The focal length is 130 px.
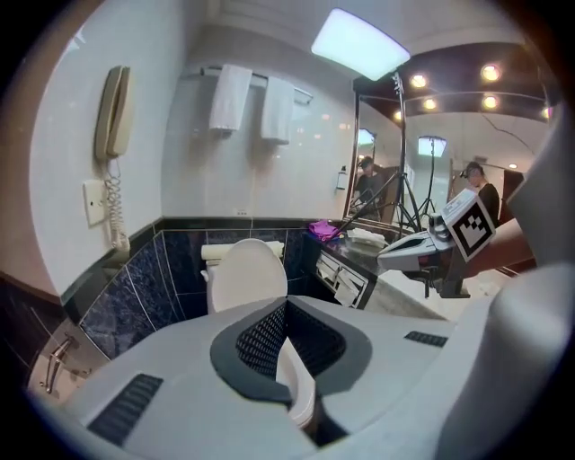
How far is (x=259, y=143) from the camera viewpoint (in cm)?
62.0

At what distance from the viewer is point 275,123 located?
0.538 meters

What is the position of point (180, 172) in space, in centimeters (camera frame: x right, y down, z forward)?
(-48.0, -25.4, 51.1)

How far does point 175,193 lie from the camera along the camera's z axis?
1.732 feet

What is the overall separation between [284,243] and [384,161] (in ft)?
3.870

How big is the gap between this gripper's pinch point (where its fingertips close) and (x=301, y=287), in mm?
1041

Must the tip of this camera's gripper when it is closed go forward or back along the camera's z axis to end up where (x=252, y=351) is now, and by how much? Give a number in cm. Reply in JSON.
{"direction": "back", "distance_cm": 4.7}

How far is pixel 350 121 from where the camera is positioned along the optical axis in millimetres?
805

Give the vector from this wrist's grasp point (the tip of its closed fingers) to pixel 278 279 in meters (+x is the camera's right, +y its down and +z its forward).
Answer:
(-0.035, 0.197, 0.520)

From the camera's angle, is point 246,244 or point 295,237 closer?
point 246,244

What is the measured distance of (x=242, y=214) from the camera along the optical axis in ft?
2.278

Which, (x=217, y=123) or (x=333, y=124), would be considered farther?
(x=333, y=124)

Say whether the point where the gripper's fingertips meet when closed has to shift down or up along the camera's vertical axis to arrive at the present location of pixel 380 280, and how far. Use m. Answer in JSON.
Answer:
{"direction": "down", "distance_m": 0.146}

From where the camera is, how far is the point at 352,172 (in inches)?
36.31

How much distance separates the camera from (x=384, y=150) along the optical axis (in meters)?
0.984

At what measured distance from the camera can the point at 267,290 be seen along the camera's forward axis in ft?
2.004

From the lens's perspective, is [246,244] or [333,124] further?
[333,124]

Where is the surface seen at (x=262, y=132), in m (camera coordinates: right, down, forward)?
(-0.100, -0.440, 0.547)

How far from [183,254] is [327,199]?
937 millimetres

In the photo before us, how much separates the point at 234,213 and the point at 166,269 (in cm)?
46.9

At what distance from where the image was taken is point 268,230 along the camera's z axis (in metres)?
0.783

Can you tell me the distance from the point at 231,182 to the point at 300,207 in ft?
1.397

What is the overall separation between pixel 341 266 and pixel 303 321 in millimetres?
603

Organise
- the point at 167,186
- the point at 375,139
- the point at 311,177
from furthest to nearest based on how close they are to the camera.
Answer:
the point at 375,139
the point at 311,177
the point at 167,186

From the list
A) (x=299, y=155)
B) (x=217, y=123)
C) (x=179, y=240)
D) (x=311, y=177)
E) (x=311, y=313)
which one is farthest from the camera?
(x=311, y=177)

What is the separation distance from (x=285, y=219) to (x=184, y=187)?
0.560 m

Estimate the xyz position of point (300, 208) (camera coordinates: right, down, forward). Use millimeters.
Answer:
(98, -119, 834)
